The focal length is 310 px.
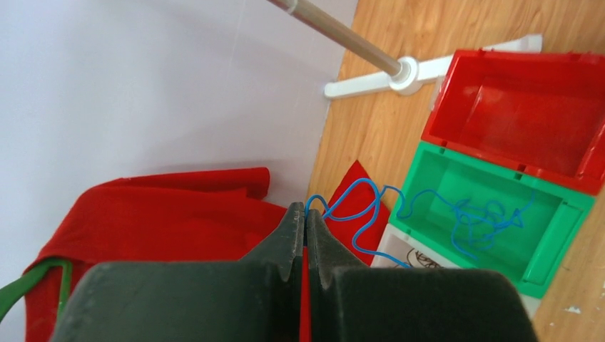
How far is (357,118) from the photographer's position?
0.599m

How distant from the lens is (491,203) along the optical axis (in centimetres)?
39.9

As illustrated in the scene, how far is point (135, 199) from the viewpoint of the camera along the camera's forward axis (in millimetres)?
415

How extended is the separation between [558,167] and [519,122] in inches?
2.78

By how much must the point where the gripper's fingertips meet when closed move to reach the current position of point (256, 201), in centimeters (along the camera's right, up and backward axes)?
(-9.0, -3.0, -39.2)

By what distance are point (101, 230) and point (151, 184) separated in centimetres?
10.7

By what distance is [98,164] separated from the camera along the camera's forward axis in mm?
442

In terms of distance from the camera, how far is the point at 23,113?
1.249 ft

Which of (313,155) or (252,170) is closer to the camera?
(252,170)

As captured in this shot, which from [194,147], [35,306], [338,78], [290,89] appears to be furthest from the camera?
[338,78]

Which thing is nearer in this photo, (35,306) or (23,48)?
(35,306)

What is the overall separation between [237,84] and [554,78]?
0.440 meters

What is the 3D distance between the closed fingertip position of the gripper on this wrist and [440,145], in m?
0.290

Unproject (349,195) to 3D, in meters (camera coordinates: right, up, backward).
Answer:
(0.078, -0.040, -0.572)

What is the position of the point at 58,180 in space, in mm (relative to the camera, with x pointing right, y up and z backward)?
(-345, -9, -420)

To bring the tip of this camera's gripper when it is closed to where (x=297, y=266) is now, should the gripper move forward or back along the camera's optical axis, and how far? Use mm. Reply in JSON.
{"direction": "back", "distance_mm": 71}

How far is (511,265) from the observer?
0.371 metres

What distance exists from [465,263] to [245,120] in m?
0.412

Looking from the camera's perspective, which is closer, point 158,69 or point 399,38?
point 158,69

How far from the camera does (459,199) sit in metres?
0.432

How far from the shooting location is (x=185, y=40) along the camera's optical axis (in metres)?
0.465

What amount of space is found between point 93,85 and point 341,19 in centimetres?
45.5

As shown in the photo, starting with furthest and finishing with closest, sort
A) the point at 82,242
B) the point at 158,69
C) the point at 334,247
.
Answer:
the point at 158,69 → the point at 82,242 → the point at 334,247

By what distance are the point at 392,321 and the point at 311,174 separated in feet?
2.150

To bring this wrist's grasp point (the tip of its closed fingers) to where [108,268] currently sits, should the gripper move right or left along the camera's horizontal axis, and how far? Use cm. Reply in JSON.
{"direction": "left", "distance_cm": 2.2}

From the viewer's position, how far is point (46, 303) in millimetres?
286

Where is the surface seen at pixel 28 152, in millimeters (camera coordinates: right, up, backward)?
(-362, 29, -394)
